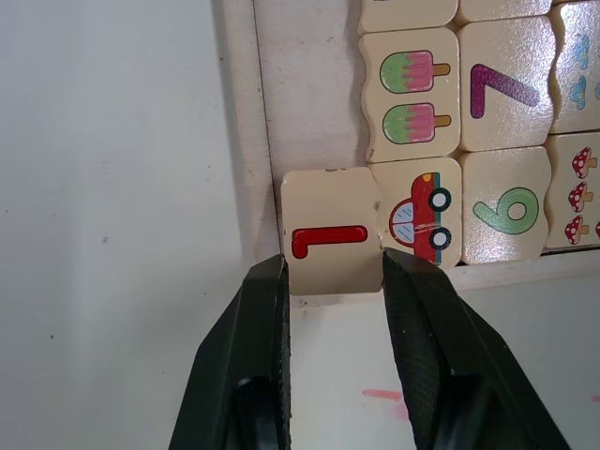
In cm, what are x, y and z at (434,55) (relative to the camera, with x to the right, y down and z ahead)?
(3.8, -4.7, 10.3)

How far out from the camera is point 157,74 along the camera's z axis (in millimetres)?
102

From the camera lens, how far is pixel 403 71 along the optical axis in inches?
4.06

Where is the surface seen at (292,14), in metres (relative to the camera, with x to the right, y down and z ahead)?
(-0.002, -0.057, 0.100)

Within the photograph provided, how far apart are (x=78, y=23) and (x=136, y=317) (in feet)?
0.283

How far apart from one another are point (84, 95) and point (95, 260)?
48 mm

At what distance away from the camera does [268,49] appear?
10.1 centimetres

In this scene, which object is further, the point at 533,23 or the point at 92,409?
the point at 92,409

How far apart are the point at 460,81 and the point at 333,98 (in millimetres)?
37

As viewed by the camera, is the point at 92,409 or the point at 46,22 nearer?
the point at 46,22

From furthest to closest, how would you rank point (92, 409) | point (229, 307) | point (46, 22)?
1. point (92, 409)
2. point (46, 22)
3. point (229, 307)

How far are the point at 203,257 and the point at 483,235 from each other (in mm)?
88

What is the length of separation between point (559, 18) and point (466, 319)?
0.094m

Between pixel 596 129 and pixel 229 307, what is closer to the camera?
pixel 229 307

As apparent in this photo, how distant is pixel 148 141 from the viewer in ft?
0.348

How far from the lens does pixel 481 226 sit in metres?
0.115

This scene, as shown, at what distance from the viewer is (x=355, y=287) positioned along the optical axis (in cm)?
10.1

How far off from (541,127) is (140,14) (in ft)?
0.391

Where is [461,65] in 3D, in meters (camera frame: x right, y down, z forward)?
(0.046, -0.045, 0.104)

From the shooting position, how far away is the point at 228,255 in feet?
0.375

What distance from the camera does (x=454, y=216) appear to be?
0.113 metres

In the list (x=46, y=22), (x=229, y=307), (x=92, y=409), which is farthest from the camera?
(x=92, y=409)

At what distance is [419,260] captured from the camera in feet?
0.290
